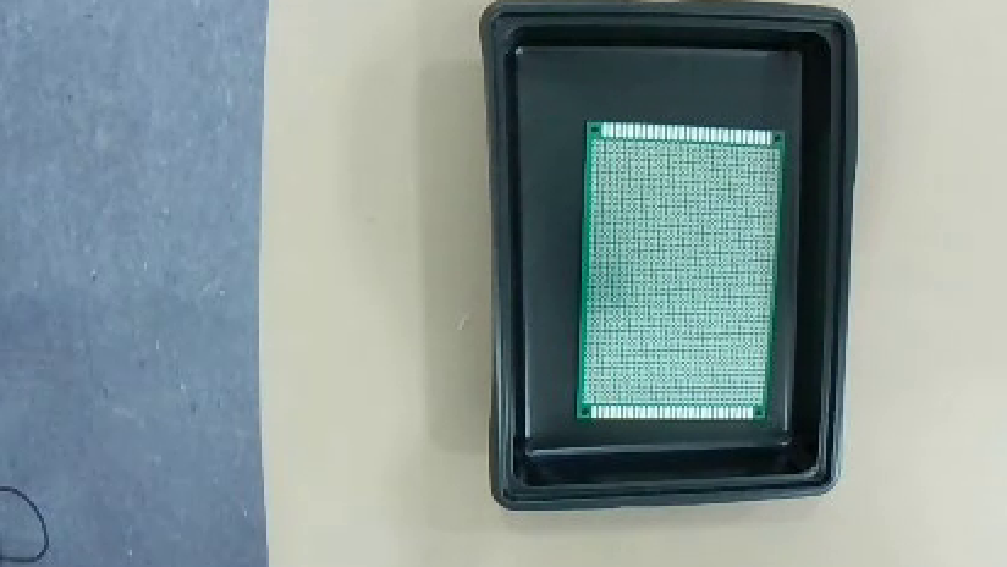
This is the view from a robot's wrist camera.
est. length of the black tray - 18.8 centimeters.
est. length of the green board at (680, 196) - 11.9 centimeters.
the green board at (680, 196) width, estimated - 8.0 centimeters.
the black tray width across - 13.2 centimeters.
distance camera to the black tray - 32.7 centimeters.
